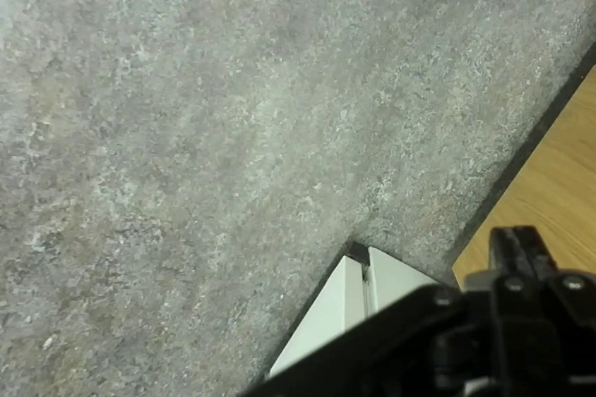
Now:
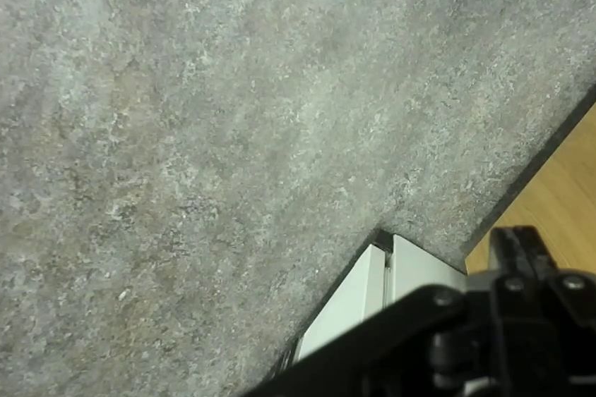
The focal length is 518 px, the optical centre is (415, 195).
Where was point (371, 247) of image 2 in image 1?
[345, 259]
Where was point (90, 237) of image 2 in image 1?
[5, 275]
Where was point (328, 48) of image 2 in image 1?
[285, 37]
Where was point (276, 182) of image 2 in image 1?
[231, 195]
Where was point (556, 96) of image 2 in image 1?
[537, 82]
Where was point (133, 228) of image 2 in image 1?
[59, 260]
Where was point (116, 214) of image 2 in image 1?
[38, 244]
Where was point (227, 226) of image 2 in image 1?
[174, 250]
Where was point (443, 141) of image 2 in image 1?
[418, 137]
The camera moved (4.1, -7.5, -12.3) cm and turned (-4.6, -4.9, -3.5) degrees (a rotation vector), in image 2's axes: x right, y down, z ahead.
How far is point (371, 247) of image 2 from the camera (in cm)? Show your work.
Match in image 1: (345, 259)
Lens distortion: small
Without the rotation = (345, 259) rotated by (4.6, 4.9, 3.5) degrees = (388, 214)
Shift in y = 214 - 247 = -33 px
Pixels from centre = 214 - 195 = 19 px
Depth = (focal length * move down - pixels from centre * move ahead) / shift = (518 * (-7.5) - 19 * (-12.3)) / (-33) = (-3885 - (-233.7)) / (-33) = -3651.3 / (-33) = 110.6 cm
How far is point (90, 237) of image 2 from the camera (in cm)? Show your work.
Match in image 1: (5, 275)
Lens distortion: small
Without the rotation = (5, 275) rotated by (4.6, 4.9, 3.5) degrees = (73, 207)
Shift in y = 207 - 237 = -30 px
Pixels from centre = 207 - 195 = 12 px
Depth = (focal length * move down - pixels from centre * move ahead) / shift = (518 * (-7.5) - 12 * (-12.3)) / (-30) = (-3885 - (-147.6)) / (-30) = -3737.4 / (-30) = 124.6 cm
